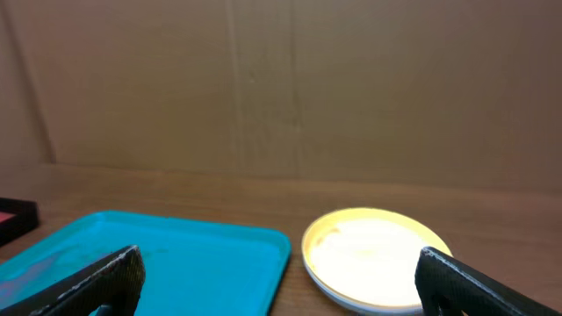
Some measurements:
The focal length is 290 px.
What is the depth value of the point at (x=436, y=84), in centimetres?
Maybe 52.6 centimetres.
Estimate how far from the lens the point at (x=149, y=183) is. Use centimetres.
Close to 71.1 centimetres.
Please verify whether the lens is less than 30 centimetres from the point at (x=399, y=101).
No.
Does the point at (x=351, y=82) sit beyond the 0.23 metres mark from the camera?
Yes.
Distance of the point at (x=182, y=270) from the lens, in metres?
I'd estimate 0.398 metres.
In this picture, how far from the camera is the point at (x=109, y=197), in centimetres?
Maybe 65.5 centimetres.
